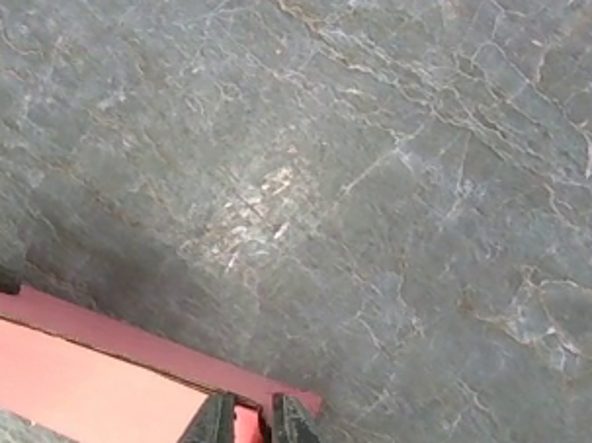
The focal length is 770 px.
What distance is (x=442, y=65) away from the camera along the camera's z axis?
0.254 metres

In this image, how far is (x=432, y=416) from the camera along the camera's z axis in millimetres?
236

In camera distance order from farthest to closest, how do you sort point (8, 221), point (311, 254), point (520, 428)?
point (8, 221) > point (311, 254) > point (520, 428)

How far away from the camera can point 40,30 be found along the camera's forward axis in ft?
0.925

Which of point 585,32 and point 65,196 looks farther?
point 65,196

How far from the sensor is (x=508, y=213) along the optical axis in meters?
0.243

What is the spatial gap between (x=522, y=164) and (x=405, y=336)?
0.212 ft

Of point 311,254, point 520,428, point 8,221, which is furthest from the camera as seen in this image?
point 8,221

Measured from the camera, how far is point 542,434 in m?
0.230

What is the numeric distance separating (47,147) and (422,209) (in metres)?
0.133

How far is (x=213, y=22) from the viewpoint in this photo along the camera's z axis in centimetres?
27.0

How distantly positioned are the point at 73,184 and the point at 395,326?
0.403ft

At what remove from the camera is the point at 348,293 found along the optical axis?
24.7cm

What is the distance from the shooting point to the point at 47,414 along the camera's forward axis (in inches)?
6.78

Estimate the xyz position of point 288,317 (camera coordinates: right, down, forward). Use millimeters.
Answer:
(-3, 32, 249)

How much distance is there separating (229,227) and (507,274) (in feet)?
0.297

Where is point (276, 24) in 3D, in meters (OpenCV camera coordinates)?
(-0.007, -0.065, 0.266)

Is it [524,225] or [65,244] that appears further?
[65,244]

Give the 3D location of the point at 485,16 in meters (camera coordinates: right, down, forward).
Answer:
(0.060, -0.064, 0.254)

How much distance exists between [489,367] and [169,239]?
11.3 cm

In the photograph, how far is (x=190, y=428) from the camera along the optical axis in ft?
0.394

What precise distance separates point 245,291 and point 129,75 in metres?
0.087
